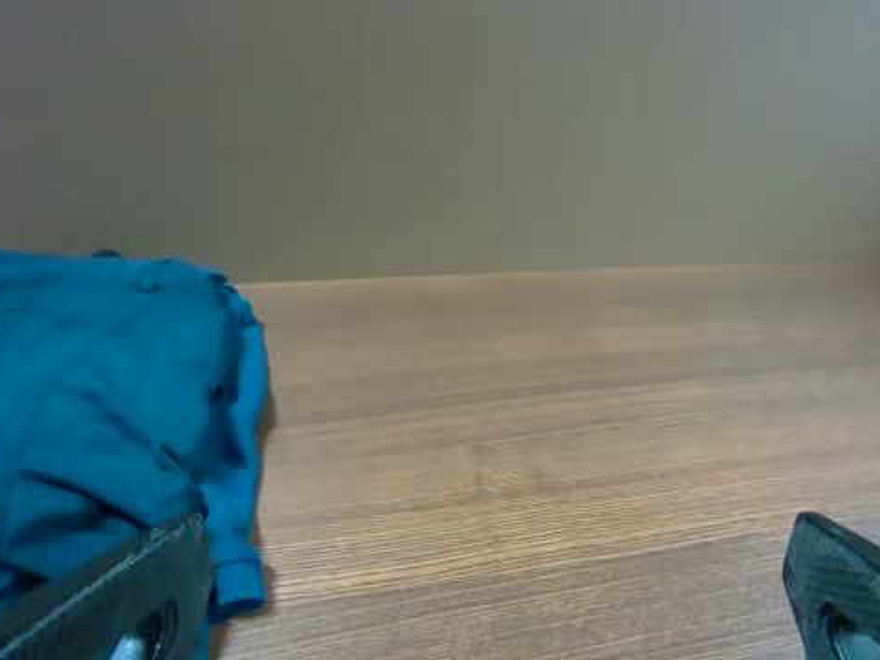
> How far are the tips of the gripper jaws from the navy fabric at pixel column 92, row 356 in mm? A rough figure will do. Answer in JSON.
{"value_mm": 370}
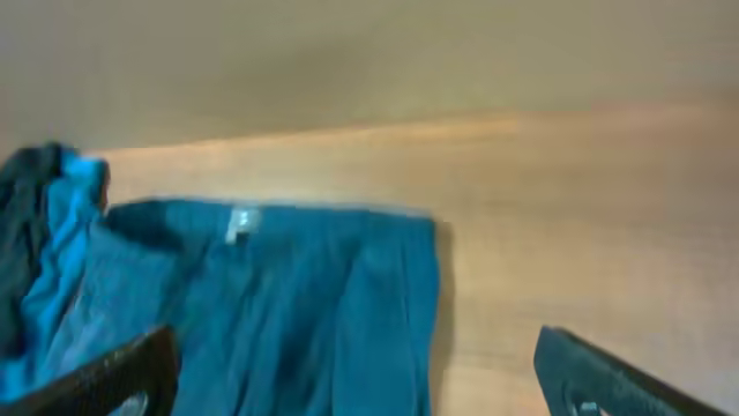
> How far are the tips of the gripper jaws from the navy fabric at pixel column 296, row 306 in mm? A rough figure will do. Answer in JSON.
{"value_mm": 272}
